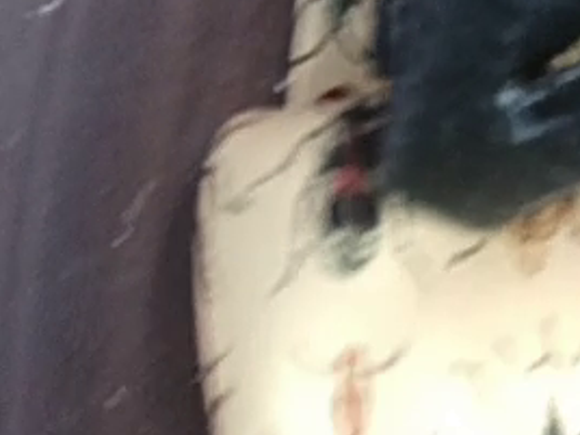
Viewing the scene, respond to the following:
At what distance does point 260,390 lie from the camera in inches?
3.03

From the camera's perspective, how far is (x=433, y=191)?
0.075 m

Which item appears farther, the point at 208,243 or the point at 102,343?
the point at 102,343

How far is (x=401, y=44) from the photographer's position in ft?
0.221

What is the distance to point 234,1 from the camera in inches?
4.98

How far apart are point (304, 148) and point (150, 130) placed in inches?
1.90

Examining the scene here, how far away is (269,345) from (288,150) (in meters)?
0.023

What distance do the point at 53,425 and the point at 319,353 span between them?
6.6cm

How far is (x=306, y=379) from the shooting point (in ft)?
0.249

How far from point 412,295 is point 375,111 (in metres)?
0.025

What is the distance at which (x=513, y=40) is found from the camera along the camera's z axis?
0.061 metres

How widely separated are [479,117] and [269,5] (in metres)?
0.067

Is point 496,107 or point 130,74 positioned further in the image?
point 130,74

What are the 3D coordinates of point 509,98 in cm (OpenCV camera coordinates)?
(2.1, -1.1, 6.7)

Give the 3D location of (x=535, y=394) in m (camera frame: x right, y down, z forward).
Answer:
(0.025, 0.019, 0.071)

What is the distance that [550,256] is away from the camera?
7.5 cm

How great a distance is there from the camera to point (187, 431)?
0.377 feet

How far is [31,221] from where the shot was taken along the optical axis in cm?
12.7

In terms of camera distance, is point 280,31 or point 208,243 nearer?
point 208,243

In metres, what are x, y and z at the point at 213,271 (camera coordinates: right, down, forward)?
(-0.009, 0.006, 0.082)

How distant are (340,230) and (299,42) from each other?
0.171ft
